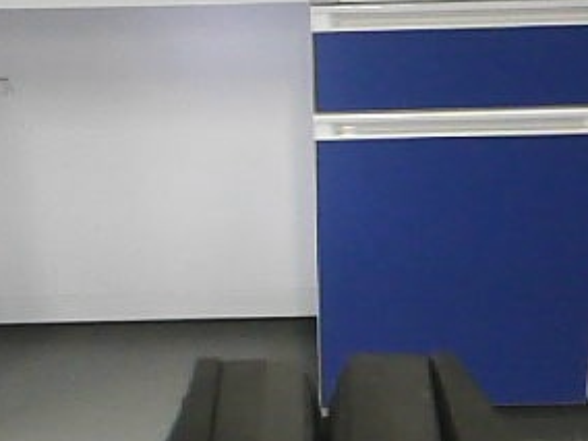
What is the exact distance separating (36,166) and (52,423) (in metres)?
0.429

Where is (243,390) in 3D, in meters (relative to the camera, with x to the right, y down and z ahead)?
(-0.005, 0.018, 0.106)

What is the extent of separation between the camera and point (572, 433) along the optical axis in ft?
5.111

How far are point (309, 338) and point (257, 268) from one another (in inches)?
6.17

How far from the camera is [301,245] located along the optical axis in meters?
1.802

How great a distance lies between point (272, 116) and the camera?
1697 millimetres

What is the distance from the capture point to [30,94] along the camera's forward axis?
66.46 inches

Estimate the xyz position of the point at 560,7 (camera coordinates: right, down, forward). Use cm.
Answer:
(33.2, -26.7, 124.4)

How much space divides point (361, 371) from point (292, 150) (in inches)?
63.78

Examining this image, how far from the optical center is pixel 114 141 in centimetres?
172.3

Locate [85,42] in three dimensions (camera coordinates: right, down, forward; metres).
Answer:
(-0.339, -0.291, 1.648)

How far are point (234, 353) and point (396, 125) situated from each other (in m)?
0.642

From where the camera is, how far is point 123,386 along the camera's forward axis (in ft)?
5.686

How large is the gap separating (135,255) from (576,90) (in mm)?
863

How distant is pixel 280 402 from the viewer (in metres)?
0.104

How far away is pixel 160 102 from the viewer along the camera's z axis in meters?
1.690

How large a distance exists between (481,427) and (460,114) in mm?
1236

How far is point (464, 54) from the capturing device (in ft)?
4.180
